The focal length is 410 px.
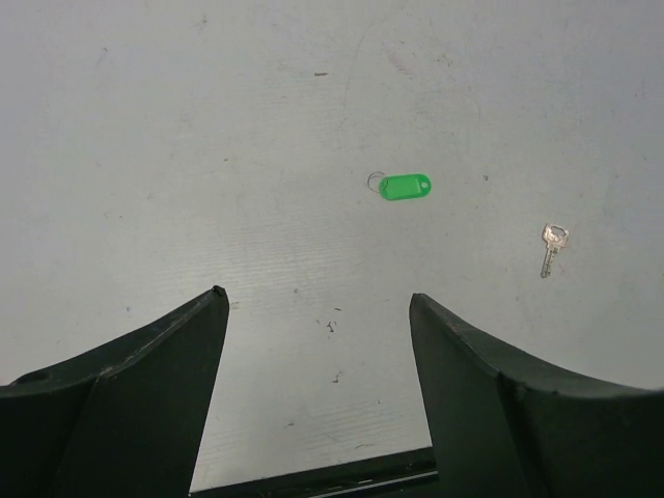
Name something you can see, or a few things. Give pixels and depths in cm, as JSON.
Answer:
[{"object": "key", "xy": [552, 247], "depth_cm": 37.1}]

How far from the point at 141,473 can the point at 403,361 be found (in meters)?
0.279

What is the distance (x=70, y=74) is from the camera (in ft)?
1.211

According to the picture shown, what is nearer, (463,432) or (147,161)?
(463,432)

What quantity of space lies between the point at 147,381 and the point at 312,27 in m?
0.398

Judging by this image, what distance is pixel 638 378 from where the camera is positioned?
354 millimetres

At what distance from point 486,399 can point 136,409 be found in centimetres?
6.9

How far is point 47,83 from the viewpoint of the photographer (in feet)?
1.199

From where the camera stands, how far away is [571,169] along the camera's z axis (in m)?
0.388

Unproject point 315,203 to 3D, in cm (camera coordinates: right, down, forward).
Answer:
(-1.2, -4.4, 36.3)

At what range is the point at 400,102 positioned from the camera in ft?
1.276

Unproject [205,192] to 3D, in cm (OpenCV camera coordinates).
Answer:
(-10.9, -5.4, 35.8)

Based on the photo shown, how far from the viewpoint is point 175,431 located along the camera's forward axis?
0.339ft

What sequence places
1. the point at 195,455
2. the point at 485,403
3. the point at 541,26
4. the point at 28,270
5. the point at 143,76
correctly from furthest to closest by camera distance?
the point at 541,26 > the point at 143,76 > the point at 28,270 > the point at 195,455 > the point at 485,403

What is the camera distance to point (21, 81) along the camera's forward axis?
0.364 meters

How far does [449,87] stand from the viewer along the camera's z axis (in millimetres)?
396

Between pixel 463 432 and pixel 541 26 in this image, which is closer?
pixel 463 432

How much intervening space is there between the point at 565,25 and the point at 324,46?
0.256 metres
